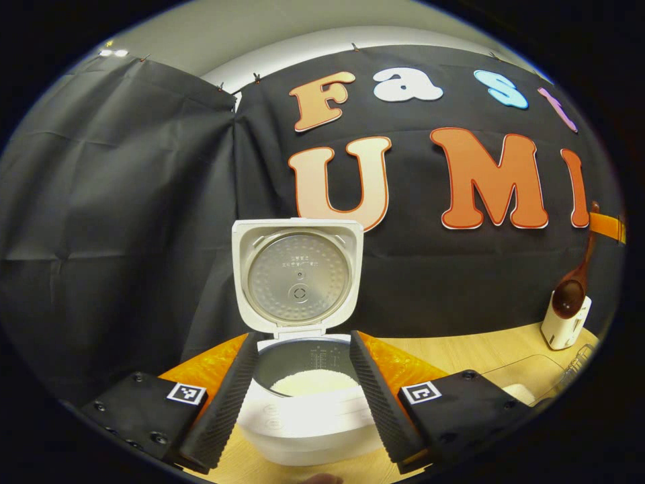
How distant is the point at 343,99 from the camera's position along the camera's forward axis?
61.1cm

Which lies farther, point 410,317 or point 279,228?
point 410,317

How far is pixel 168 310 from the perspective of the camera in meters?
0.537

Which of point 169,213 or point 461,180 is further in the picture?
point 169,213

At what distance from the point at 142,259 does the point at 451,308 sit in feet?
3.122

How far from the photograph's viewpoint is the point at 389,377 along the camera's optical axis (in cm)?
8.5

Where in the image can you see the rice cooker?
(302, 402)

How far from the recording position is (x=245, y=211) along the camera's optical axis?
0.807 m

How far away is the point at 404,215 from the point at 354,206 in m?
0.146

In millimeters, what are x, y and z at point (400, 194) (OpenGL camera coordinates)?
(212, 143, -538)

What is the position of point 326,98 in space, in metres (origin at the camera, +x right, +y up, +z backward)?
(0.031, 0.616, -0.645)

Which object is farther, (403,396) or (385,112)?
(385,112)

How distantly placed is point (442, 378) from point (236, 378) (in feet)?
0.337

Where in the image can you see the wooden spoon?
(571,286)

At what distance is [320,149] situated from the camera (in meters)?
0.641

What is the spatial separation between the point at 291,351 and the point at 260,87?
4.318 ft

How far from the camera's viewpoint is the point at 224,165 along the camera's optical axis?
0.803 m

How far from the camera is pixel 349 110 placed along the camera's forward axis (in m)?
0.599

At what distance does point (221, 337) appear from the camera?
0.649 metres

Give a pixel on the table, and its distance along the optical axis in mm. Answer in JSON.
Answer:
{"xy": [463, 349], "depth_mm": 476}
